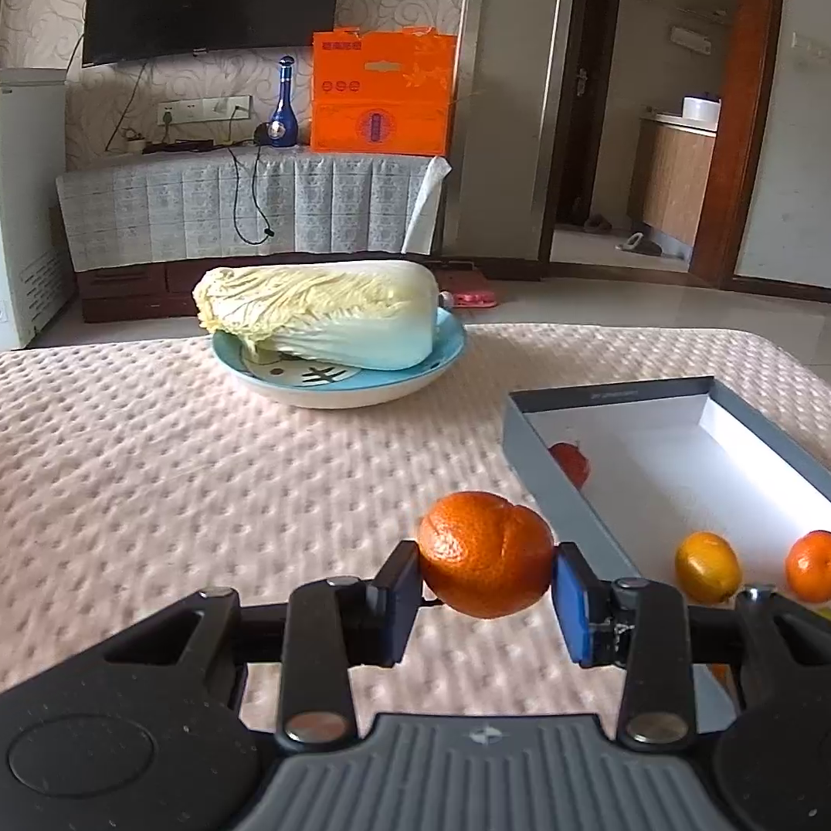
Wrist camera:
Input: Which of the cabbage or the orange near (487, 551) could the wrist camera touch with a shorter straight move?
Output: the orange
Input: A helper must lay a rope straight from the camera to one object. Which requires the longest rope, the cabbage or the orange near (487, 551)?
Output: the cabbage
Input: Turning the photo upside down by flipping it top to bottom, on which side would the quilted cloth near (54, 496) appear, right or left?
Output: left
